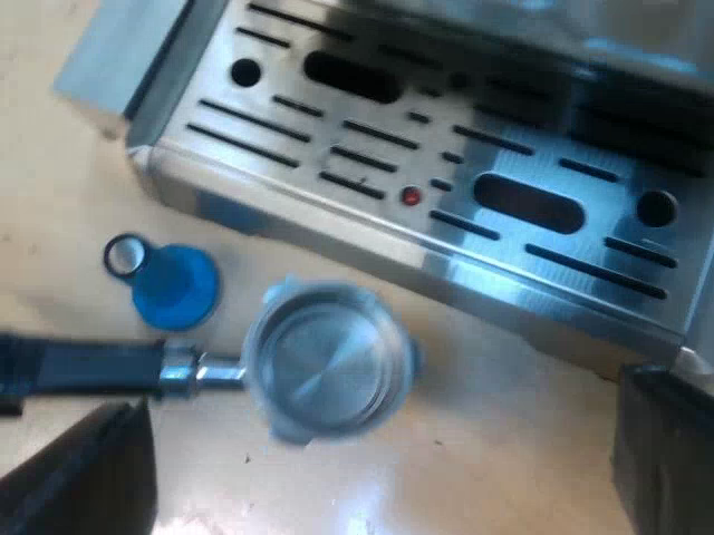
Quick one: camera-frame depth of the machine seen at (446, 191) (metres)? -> I'd say 0.339 m.
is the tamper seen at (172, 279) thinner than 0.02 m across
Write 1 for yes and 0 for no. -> 0
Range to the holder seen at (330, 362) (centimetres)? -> About 27.8 cm.
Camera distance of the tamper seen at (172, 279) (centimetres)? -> About 36.3 cm.
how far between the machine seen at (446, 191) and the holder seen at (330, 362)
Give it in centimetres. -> I'd say 11.3 cm.
